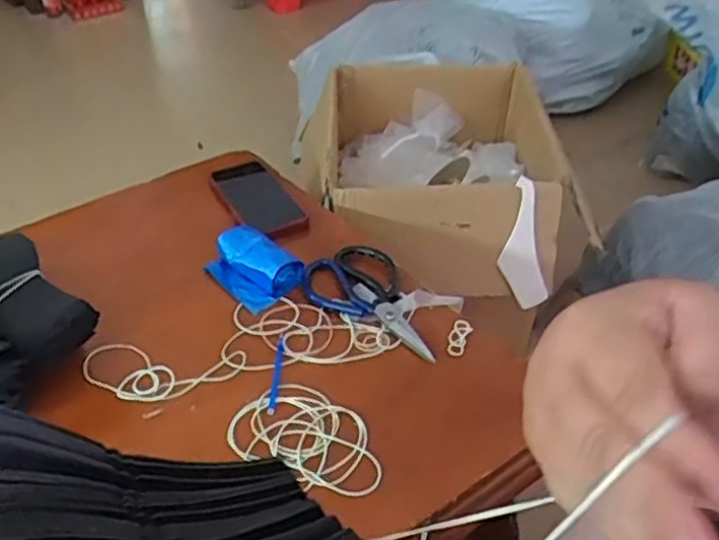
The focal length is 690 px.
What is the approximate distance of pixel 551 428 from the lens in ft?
0.845

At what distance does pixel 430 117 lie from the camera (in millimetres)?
1245

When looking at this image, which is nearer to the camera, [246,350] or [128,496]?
[128,496]

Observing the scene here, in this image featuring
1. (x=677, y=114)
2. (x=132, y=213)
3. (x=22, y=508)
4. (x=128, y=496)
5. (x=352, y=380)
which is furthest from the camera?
(x=677, y=114)

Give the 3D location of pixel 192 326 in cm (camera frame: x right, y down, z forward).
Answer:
(-17.6, 5.9, 73.0)

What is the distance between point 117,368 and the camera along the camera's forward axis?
693 mm

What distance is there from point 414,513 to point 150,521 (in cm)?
34.3

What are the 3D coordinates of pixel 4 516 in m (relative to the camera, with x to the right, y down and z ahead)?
(-0.114, 0.079, 0.224)

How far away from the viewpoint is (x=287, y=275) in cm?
75.6

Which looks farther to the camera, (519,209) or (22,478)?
(519,209)

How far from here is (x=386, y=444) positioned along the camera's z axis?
1.990 ft

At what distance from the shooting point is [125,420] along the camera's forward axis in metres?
0.645

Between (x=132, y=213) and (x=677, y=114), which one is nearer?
(x=132, y=213)

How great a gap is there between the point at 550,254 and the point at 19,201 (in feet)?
4.982

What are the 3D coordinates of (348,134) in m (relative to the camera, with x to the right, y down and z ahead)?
(-0.022, -0.268, 1.375)

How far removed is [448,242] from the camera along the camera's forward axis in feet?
3.140

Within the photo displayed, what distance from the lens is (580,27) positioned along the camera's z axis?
6.138 feet

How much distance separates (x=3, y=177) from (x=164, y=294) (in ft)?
4.498

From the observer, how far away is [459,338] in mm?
706

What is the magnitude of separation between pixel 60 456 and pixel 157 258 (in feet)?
1.812

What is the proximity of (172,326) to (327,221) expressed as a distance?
24.2cm

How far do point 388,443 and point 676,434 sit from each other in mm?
406

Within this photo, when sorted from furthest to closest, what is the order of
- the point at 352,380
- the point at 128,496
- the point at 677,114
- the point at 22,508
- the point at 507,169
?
the point at 677,114, the point at 507,169, the point at 352,380, the point at 128,496, the point at 22,508
